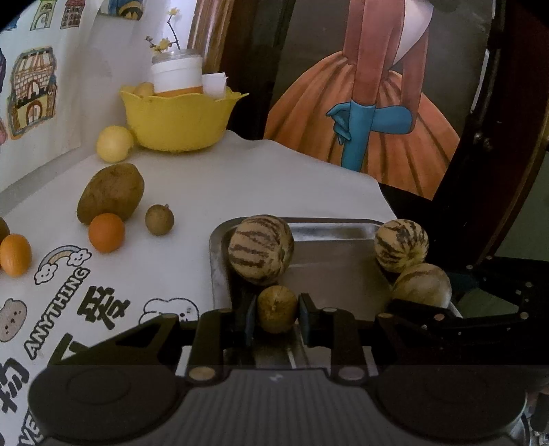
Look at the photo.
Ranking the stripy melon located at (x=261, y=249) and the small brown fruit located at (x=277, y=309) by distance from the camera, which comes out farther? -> Looks like the stripy melon.
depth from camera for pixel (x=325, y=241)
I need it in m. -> I'd say 0.254 m.
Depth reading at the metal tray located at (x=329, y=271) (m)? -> Maybe 0.221 m.
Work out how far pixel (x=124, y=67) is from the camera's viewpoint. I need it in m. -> The camera is 0.305 m from pixel (x=124, y=67).
